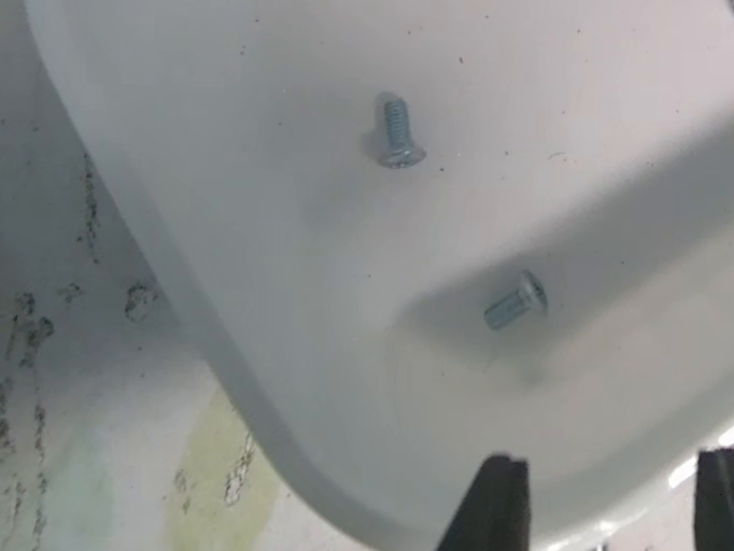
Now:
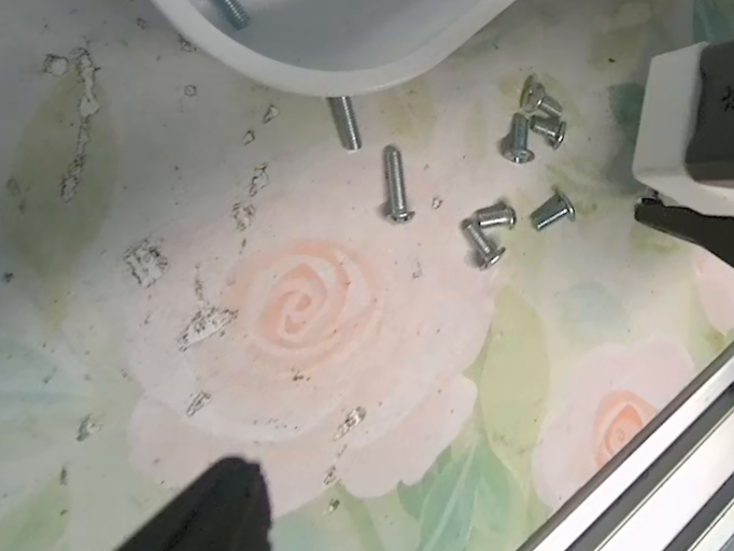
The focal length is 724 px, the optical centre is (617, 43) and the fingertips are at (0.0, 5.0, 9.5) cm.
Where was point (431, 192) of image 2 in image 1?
[643, 539]
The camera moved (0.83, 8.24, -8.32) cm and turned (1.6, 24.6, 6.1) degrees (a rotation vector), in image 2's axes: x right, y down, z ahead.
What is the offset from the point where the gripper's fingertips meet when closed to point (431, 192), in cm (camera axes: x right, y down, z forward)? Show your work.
In image 1: (643, 539)
Lens distortion: small
Corrected for the turn = (643, 539) rotated by (-1.6, -24.6, -6.1) degrees = (376, 615)
Disparity in y = 615 - 192 = 423 px
Pixels from centre = 615 - 43 = 572 px
Depth = (focal length × move down - pixels from centre × move ahead) / disparity = (724 × 8.24 - 572 × (-8.32)) / 423 = (5965.76 - (-4759.04)) / 423 = 10724.8 / 423 = 25.4 cm
Right of the camera ≈ -6.5 cm
Down from the camera ≈ 4.8 cm
Offset = (right, down, depth) - fingertips = (-6.5, 4.8, 25.4) - (0.0, 5.0, 9.5) = (-6.5, -0.2, 15.9) cm
Would closing now pinch that exact spot? no
